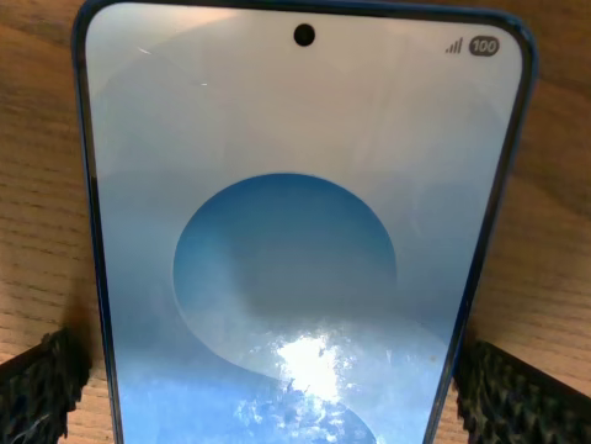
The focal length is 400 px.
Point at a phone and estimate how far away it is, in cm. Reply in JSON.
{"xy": [303, 123], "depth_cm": 6.8}
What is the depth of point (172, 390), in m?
0.088
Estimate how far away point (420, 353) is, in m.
0.084
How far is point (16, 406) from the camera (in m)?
0.076
